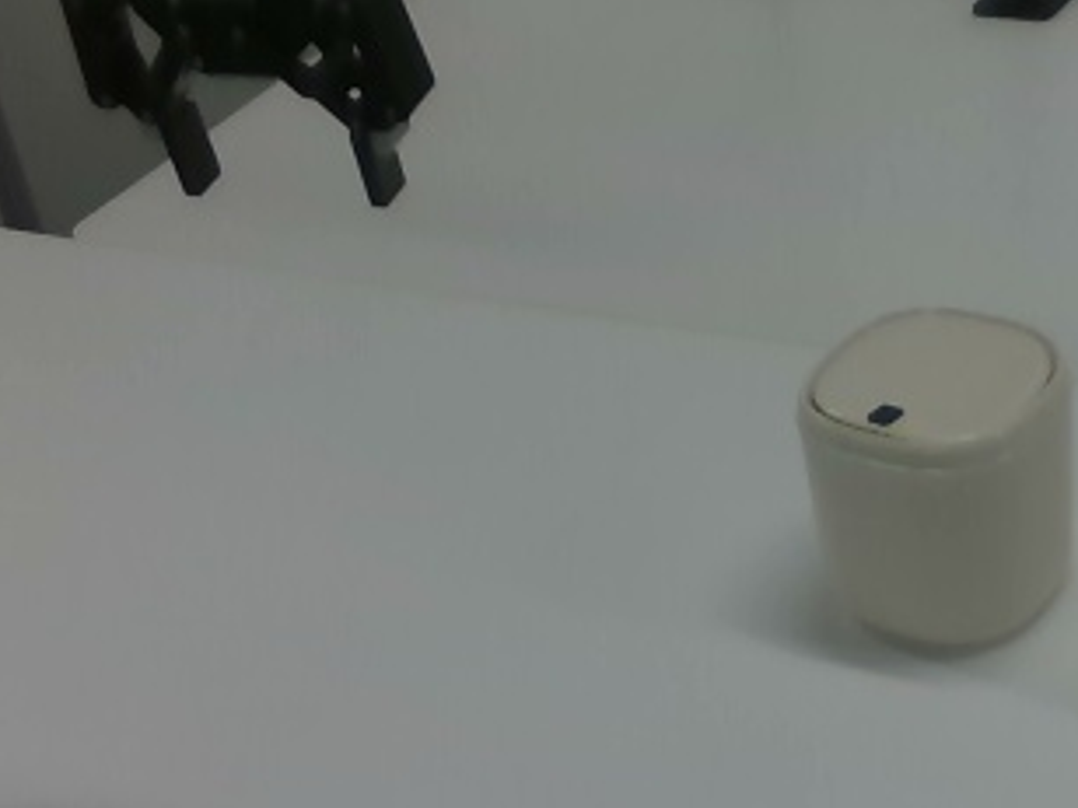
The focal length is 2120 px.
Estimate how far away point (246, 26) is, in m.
0.84
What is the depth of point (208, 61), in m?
0.87
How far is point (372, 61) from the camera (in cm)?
83.8
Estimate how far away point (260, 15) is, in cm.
84.2
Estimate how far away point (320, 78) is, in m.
0.85
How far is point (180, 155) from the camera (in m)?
0.91
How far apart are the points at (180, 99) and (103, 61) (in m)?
0.04
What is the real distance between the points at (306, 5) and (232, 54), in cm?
4.5
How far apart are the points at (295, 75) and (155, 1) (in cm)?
6.6
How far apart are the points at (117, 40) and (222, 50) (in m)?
0.06
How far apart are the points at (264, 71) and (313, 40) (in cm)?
2.6
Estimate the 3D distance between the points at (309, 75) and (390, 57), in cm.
3.5
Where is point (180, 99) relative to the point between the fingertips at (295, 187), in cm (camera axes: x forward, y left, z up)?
-0.8, 4.8, 3.6
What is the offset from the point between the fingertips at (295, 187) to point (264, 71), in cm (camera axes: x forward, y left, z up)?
-5.3, 0.2, 4.0
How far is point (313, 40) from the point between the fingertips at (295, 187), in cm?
7.1
